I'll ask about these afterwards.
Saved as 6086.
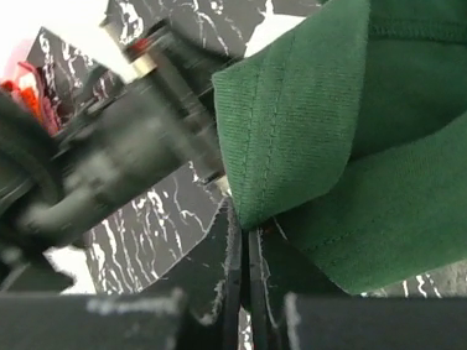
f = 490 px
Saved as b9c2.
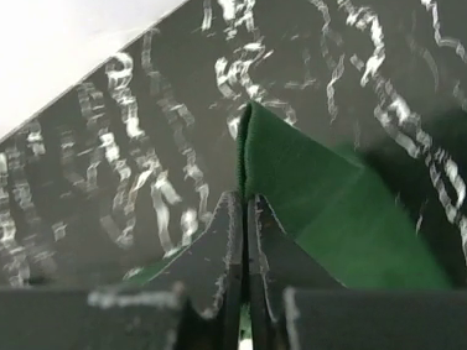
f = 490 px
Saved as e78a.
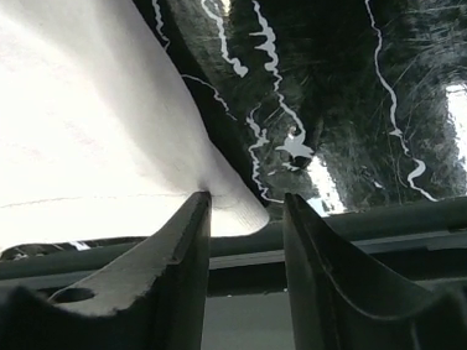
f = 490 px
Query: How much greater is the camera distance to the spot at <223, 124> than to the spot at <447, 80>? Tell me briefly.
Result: Estimated 2.6 cm.
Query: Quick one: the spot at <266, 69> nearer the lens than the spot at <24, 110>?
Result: yes
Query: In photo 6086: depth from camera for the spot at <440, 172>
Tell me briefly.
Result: 14.4 cm.
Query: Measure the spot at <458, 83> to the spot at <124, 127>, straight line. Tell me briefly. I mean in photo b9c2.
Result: Looks like 29.2 cm.
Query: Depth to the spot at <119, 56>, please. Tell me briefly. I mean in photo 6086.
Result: 25.1 cm, roughly.
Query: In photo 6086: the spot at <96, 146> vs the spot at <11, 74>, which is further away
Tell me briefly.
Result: Farther: the spot at <11, 74>
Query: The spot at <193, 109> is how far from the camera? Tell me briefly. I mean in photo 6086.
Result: Close to 24.5 cm.
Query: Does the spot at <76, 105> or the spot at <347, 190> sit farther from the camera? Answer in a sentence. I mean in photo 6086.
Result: The spot at <76, 105> lies farther out.
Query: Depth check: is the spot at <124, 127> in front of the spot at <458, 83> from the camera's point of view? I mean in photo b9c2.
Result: no
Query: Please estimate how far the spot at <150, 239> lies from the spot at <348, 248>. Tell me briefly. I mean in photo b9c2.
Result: About 19.4 cm apart.
